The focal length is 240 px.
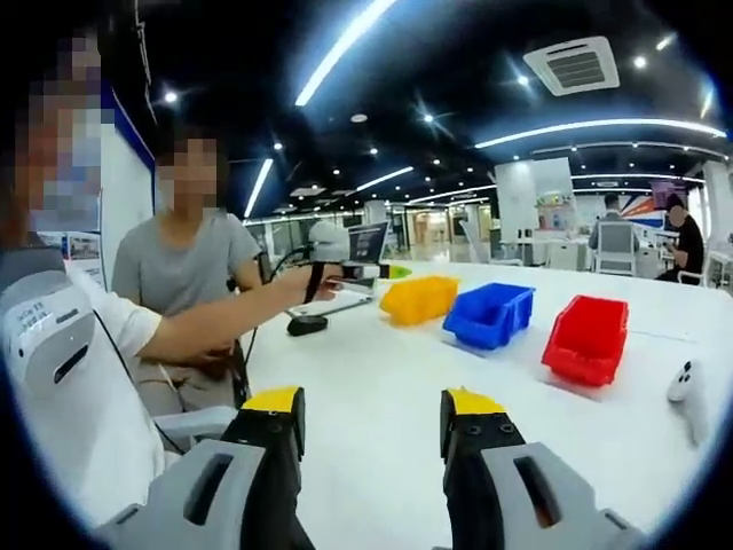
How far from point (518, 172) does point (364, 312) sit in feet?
17.691

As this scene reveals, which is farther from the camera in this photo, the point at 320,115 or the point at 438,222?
the point at 438,222

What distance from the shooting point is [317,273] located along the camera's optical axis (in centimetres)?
42.9

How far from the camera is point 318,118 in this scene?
276.3 centimetres

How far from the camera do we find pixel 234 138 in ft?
8.911

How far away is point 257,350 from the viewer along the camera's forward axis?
1.486 feet

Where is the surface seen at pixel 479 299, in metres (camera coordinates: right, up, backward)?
(0.220, -0.046, -0.460)

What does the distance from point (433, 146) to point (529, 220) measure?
253.7cm

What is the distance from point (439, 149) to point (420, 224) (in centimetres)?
171.5

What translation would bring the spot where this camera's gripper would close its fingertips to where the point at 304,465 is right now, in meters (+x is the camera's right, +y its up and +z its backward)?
(-0.077, -0.129, -0.048)

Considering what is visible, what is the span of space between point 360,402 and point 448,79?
310.6 centimetres

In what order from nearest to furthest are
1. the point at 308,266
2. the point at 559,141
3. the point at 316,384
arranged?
the point at 316,384
the point at 308,266
the point at 559,141

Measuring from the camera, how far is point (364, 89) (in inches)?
88.30

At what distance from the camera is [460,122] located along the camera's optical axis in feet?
9.662

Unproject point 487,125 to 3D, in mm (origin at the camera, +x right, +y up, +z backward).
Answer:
(1815, 2382, -2936)

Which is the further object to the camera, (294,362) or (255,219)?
(255,219)

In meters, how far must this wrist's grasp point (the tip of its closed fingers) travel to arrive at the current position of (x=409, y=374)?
0.228

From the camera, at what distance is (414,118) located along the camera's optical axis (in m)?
2.926

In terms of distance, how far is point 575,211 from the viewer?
259.4 cm

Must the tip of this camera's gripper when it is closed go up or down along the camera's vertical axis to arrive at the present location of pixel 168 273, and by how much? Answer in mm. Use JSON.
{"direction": "up", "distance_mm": 65}

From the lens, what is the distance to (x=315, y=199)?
5202 mm

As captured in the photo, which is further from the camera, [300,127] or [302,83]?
[300,127]

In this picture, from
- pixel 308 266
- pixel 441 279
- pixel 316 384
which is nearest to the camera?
pixel 316 384

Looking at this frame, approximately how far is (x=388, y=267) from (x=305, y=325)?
0.762 ft

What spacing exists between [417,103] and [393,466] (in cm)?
346.9

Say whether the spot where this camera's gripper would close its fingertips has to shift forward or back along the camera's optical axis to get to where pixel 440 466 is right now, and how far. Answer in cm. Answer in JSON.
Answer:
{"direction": "forward", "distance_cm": 3.5}

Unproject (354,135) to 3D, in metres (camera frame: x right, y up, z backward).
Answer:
(-0.274, 2.234, -3.357)
